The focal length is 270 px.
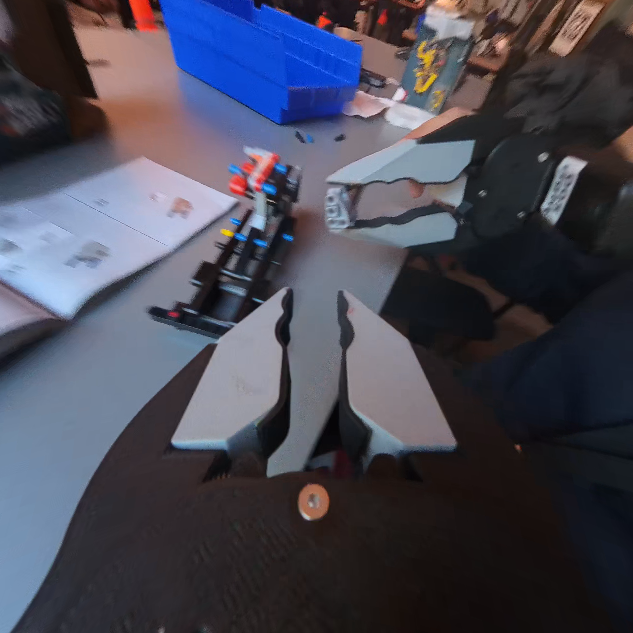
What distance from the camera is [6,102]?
9.37 inches

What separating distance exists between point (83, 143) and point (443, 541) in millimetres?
448

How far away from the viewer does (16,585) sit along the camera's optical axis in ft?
0.365

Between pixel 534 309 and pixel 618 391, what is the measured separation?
0.190 metres

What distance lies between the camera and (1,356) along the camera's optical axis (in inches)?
6.01

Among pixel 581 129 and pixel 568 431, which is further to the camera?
pixel 581 129

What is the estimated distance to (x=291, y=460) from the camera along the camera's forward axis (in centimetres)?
15.8

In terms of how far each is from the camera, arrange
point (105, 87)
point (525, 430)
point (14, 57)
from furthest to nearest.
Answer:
point (105, 87), point (14, 57), point (525, 430)

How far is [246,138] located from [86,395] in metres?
0.389

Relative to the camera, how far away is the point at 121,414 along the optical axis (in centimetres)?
15.4

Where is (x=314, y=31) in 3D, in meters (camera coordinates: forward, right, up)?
(0.502, -0.004, 0.538)

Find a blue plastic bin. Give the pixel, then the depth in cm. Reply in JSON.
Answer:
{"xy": [267, 61], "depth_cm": 38.3}

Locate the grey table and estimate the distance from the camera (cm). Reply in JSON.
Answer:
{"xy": [85, 394], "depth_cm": 15.7}

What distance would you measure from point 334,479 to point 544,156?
25.0 cm

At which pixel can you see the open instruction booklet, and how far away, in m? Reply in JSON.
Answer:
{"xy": [103, 222], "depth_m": 0.235}

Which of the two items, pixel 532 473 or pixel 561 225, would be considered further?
pixel 561 225

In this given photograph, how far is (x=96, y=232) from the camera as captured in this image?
226mm

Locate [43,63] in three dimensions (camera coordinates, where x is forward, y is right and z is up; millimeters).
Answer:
(258, -265, 246)

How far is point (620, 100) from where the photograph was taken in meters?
0.721

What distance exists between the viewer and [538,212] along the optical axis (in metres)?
0.207
